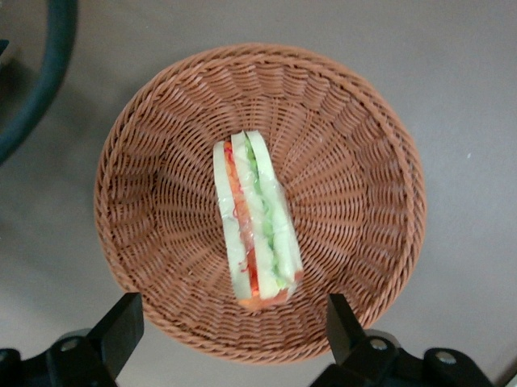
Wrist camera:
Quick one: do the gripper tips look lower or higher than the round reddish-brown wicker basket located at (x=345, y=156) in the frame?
Lower.
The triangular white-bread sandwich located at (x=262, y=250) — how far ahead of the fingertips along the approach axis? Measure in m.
0.059 metres.
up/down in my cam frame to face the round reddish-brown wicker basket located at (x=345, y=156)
Up.
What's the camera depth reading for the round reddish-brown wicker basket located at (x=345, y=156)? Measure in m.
0.300 metres.
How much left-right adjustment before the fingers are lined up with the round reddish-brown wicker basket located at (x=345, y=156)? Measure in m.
Right by 0.094 metres.
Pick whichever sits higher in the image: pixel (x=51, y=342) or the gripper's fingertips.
The gripper's fingertips.
